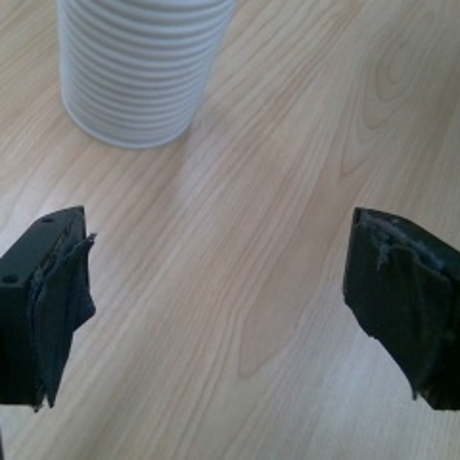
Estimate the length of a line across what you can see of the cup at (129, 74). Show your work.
True size ≈ 6.8 cm
Opposite edges: (62, 74), (209, 74)
Size in pixels = 209 - 62 = 147 px
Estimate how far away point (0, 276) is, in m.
0.071
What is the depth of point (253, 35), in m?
0.269
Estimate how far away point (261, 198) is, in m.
0.214
